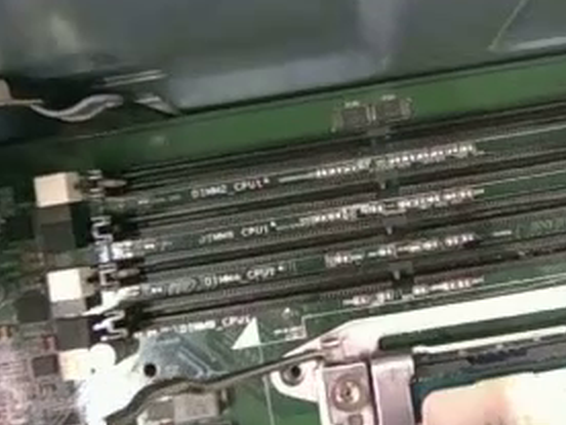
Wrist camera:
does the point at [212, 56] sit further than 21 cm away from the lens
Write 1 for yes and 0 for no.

0

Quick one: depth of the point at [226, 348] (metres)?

~0.194 m.

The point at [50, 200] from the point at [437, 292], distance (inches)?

~3.5 in.

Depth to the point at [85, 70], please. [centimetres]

~15.9 cm.

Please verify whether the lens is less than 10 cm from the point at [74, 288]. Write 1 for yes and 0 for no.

0

